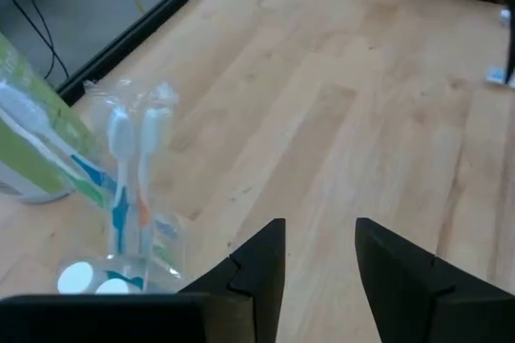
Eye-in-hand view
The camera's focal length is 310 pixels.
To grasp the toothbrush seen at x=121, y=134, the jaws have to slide left.
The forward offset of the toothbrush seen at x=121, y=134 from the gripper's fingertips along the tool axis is 8.4 centimetres.
